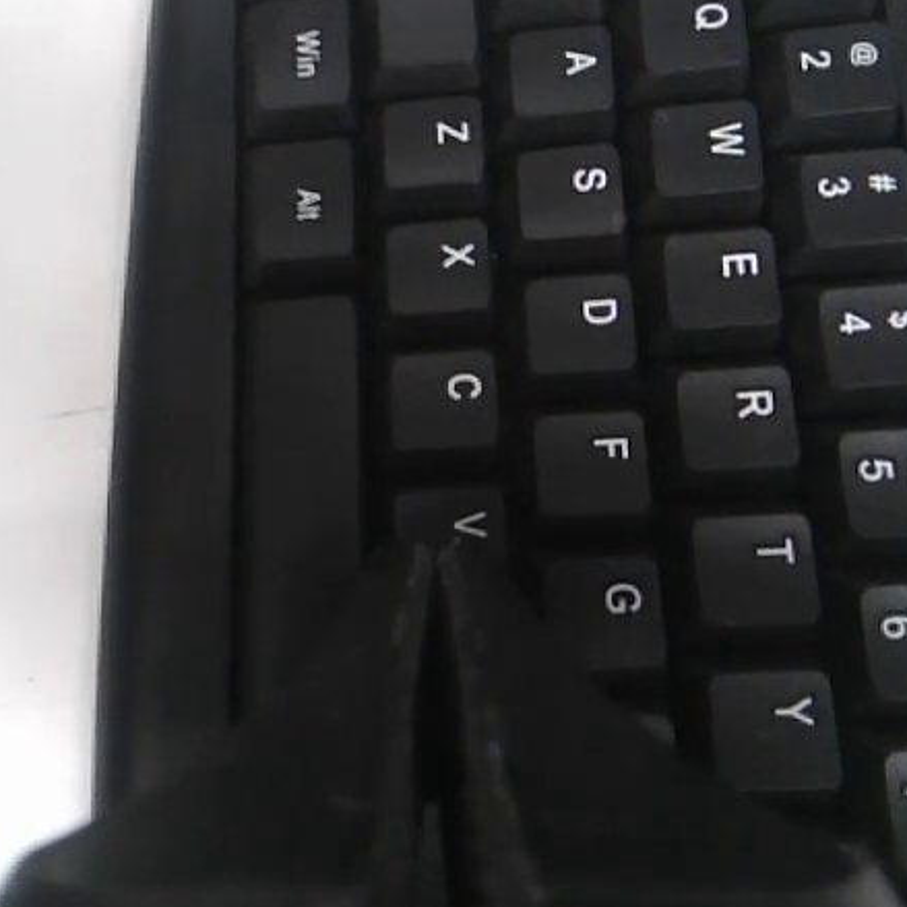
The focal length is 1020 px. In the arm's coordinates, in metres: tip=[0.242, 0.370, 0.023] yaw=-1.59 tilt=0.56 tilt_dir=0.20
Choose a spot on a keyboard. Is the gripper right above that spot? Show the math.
Keyboard: at (635, 261)
Going straight down, the gripper lands at: (438, 666)
Error right in the picture: about 0.025 m
Error up in the picture: about 0.053 m
Picture right, in the arm's axes = (cos(yaw), sin(yaw)) = (cos(-1.59), sin(-1.59)) = (-0.019, -1.000)
Picture up, in the arm's axes = (-sin(yaw), cos(yaw)) = (1.000, -0.019)
Move = error right * picture right + error up * picture up = 0.025 * (-0.019, -1.000) + 0.053 * (1.000, -0.019) = (0.053, -0.026) m
Goal = tip + move = (0.242, 0.370) + (0.053, -0.026) = (0.295, 0.344) m
Distance to move = sqrt(0.053^2 + (-0.026)^2) = 0.059 m
Lined up (within 0.02 m)? 0.059 >= 0.02, so no
